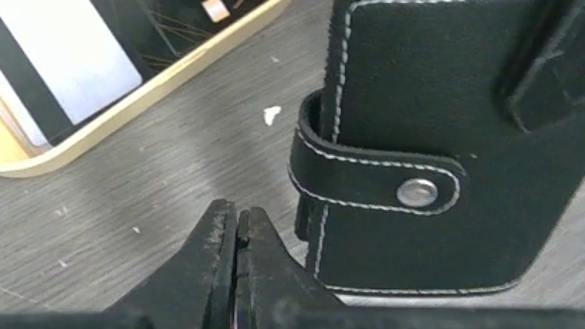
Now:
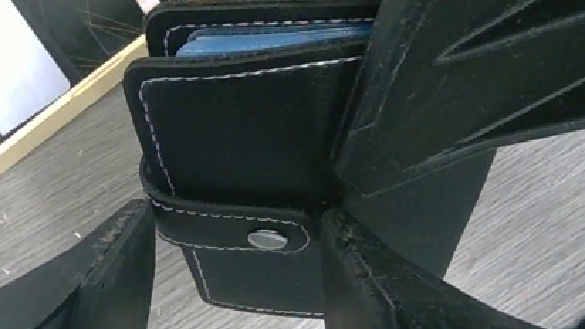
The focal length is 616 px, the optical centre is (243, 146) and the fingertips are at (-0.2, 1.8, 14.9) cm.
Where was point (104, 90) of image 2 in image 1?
[170, 89]
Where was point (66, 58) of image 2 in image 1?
[138, 55]
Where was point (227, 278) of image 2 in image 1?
[346, 250]
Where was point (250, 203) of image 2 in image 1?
[408, 149]
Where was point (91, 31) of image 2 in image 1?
[161, 33]
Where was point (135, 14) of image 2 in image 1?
[203, 18]
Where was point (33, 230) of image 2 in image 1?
[92, 223]
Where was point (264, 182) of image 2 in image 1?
[431, 122]
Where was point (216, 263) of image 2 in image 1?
[345, 229]
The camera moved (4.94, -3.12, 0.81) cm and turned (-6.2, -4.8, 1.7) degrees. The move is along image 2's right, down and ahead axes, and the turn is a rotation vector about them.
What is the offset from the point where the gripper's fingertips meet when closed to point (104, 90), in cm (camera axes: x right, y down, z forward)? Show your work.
Match in image 1: (170, 89)
Lens distortion: small
Corrected for the turn = (170, 89) rotated by (6.2, 4.8, -1.7) degrees = (219, 23)
Shift in x = 219 - 104 = 115 px
Pixels from centre = 219 - 243 = -24 px
Depth = (focal length * move right - pixels from centre * move ahead) / shift = (616 * 4.94 - (-24) * 0.81) / 115 = (3043.04 - (-19.44)) / 115 = 3062.48 / 115 = 26.6 cm
Right of the camera = (x - centre x) * depth / focal length = (104 - 243) * 26.6 / 616 = -6.0 cm
Down from the camera = (y - centre y) * depth / focal length = (90 - 146) * 26.6 / 616 = -2.4 cm
From the fingertips = (right, down, depth) - fingertips = (-6.0, -2.4, 26.6) - (-0.2, 1.8, 14.9) = (-5.8, -4.2, 11.7) cm
Between the fingers? no
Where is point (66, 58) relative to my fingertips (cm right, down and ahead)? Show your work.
Match in image 1: (138, 55)
Lens distortion: small
Corrected for the turn = (138, 55) rotated by (6.2, 4.8, -1.7) degrees = (185, -11)
Shift in x = 185 - 66 = 119 px
Pixels from centre = 185 - 243 = -58 px
Depth = (focal length * move right - pixels from centre * move ahead) / shift = (616 * 4.94 - (-58) * 0.81) / 119 = (3043.04 - (-46.98)) / 119 = 3090.02 / 119 = 26.0 cm
Right of the camera = (x - centre x) * depth / focal length = (66 - 243) * 26.0 / 616 = -7.5 cm
Down from the camera = (y - centre y) * depth / focal length = (58 - 146) * 26.0 / 616 = -3.7 cm
From the fingertips = (right, down, depth) - fingertips = (-7.5, -3.7, 26.0) - (-0.2, 1.8, 14.9) = (-7.3, -5.5, 11.1) cm
Between the fingers? no
